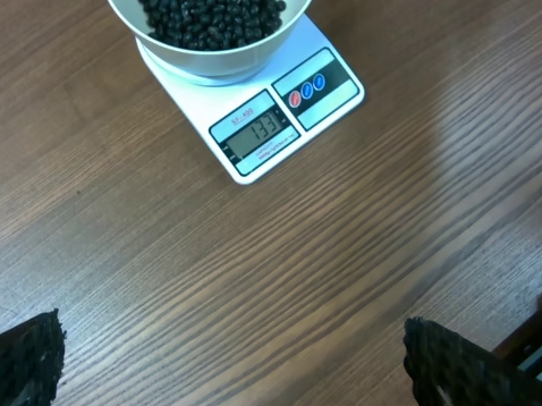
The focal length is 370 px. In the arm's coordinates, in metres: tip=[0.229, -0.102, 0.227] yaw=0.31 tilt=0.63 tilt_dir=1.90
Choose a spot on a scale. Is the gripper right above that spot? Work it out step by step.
Scale: pixel (257, 112)
Where the gripper would land: (246, 290)
Offset right in the image ≈ 0.010 m
Offset up in the image ≈ 0.159 m
Image right, in the arm's axes = (cos(yaw), sin(yaw)) = (cos(0.31), sin(0.31)) = (0.952, 0.305)
Image up, in the arm's axes = (-sin(yaw), cos(yaw)) = (-0.305, 0.952)
Move = offset right × image right + offset up × image up = 0.010 × (0.952, 0.305) + 0.159 × (-0.305, 0.952) = (-0.039, 0.154) m
New position = tip + move = (0.229, -0.102) + (-0.039, 0.154) = (0.190, 0.052) m
Length of the move = √((-0.039)² + 0.154²) = 0.159 m
Lined up (within 0.02 m)? 0.159 ≥ 0.02, so no
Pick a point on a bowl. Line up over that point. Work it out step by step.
Bowl: pixel (227, 62)
Where the gripper would land: (246, 290)
Offset right in the image ≈ -0.014 m
Offset up in the image ≈ 0.168 m
Image right, in the arm's axes = (cos(yaw), sin(yaw)) = (cos(0.31), sin(0.31)) = (0.952, 0.305)
Image up, in the arm's axes = (-sin(yaw), cos(yaw)) = (-0.305, 0.952)
Move = offset right × image right + offset up × image up = -0.014 × (0.952, 0.305) + 0.168 × (-0.305, 0.952) = (-0.065, 0.156) m
New position = tip + move = (0.229, -0.102) + (-0.065, 0.156) = (0.164, 0.054) m
Length of the move = √((-0.065)² + 0.156²) = 0.169 m
Already lined up (within 0.02 m)? 0.169 ≥ 0.02, so no
